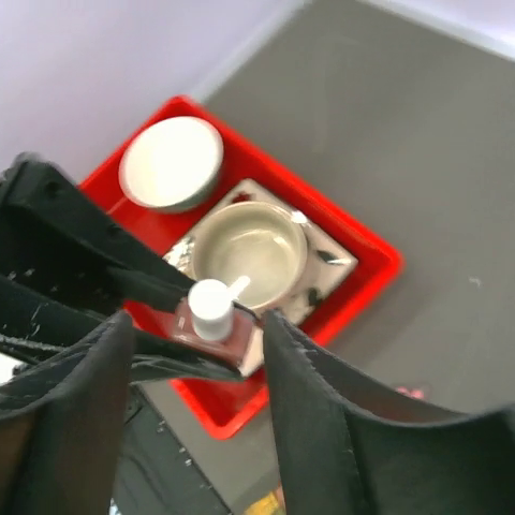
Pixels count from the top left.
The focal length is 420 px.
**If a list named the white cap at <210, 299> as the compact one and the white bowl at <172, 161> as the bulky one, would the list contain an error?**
no

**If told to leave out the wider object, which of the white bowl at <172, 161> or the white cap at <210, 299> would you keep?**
the white cap

